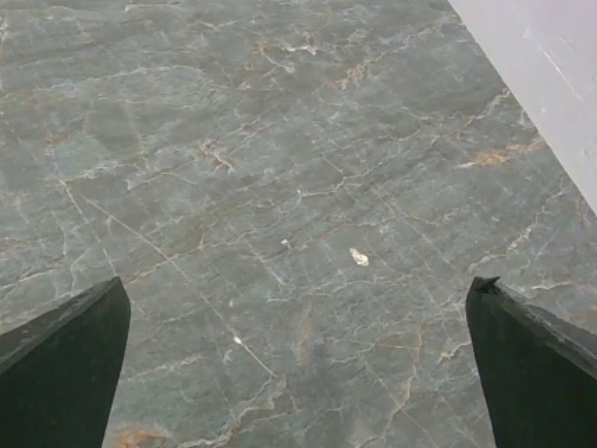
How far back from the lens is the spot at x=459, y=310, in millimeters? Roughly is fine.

269 mm

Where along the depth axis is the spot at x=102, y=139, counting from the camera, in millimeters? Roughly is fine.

283 mm

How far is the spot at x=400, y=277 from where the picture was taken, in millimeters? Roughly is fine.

274 mm

